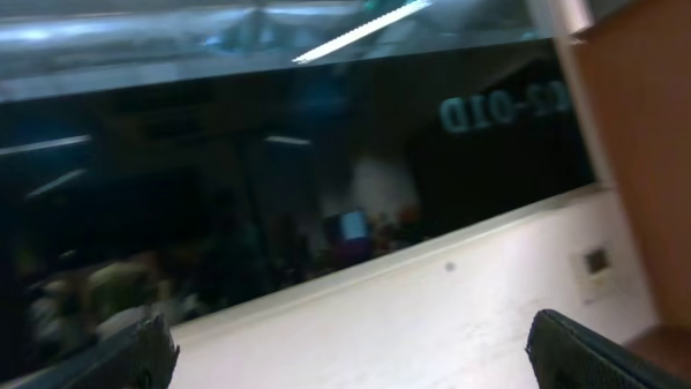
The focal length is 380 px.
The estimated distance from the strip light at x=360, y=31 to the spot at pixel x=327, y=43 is 96 millimetres.
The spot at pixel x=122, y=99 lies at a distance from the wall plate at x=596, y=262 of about 1115 millimetres.
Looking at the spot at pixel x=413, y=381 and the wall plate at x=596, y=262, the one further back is the wall plate at x=596, y=262.
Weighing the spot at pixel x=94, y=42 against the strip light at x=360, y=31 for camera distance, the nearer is the spot at pixel x=94, y=42.
